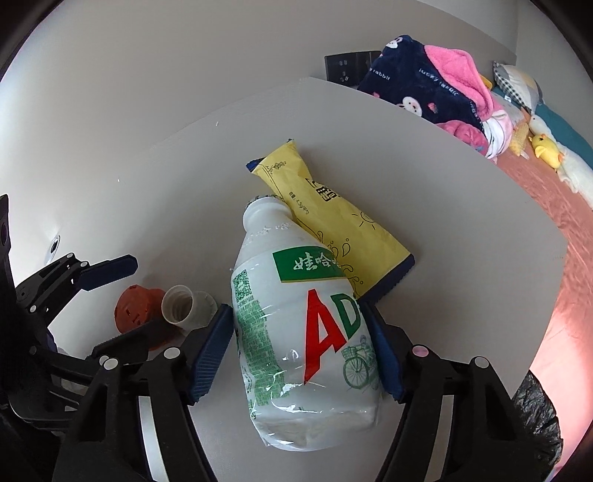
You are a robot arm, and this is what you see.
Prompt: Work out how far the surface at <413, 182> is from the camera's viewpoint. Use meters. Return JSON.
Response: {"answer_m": 0.169}

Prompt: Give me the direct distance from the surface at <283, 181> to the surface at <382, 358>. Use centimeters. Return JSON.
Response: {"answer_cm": 12.9}

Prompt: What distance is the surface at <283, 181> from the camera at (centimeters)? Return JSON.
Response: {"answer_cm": 15.9}

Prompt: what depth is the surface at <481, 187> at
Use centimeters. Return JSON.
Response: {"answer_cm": 15.6}

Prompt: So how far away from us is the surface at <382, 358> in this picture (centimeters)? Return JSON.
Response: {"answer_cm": 8.3}

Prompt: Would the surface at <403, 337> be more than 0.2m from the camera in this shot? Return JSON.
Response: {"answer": false}

